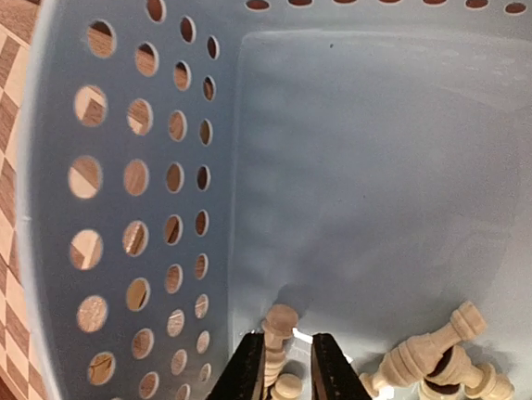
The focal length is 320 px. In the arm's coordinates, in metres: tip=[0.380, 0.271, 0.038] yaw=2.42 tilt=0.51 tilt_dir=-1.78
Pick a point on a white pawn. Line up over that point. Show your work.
White pawn: at (287, 389)
Spot straight below the gripper: (300, 325)
Error right in the picture ~ -0.005 m
Error up in the picture ~ -0.028 m
Picture right, in the arm's axes = (cos(yaw), sin(yaw)) = (cos(2.42), sin(2.42)) = (-0.751, 0.661)
Picture up, in the arm's axes = (-sin(yaw), cos(yaw)) = (-0.661, -0.751)
Move = error right * picture right + error up * picture up = -0.005 * (-0.751, 0.661) + (-0.028) * (-0.661, -0.751) = (0.022, 0.018) m
Goal = tip + move = (0.380, 0.271) + (0.022, 0.018) = (0.402, 0.289) m
Distance to move = sqrt(0.022**2 + 0.018**2) = 0.028 m
Lined up to begin with (within 0.02 m)? 0.028 >= 0.02, so no
